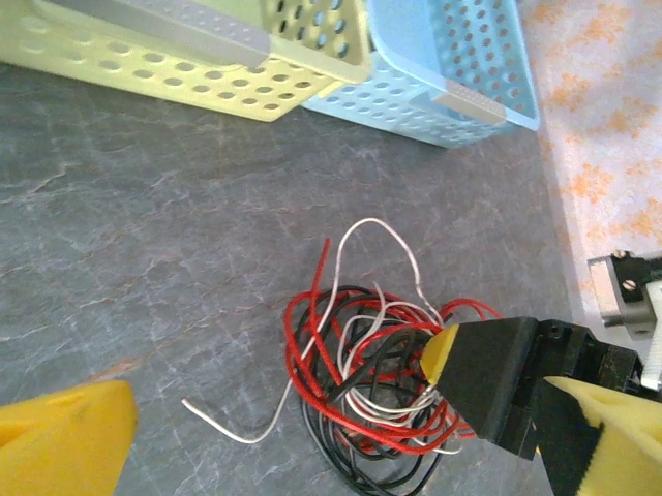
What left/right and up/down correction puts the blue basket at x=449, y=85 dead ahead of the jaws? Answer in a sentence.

Along its own axes, the gripper should go toward the blue basket by 7.4 cm right and 5.4 cm up.

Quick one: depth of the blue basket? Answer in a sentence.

The z-distance from the camera to the blue basket is 25.6 cm.

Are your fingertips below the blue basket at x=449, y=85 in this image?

Yes.

